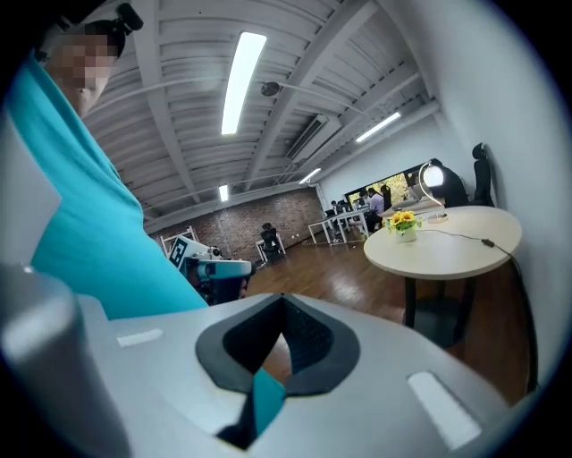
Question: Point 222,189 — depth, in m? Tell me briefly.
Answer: 3.70 m.

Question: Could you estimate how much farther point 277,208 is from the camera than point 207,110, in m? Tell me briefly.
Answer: Point 277,208 is 3.91 m farther back.

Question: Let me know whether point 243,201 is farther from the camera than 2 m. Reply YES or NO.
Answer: YES.

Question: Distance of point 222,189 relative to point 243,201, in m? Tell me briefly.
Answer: The distance is about 1.41 m.

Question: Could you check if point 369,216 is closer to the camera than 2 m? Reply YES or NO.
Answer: NO.

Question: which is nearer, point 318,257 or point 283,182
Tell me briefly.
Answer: Looks like point 318,257.

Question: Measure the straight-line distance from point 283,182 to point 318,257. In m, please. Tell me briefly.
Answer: My estimate is 3.58 m.

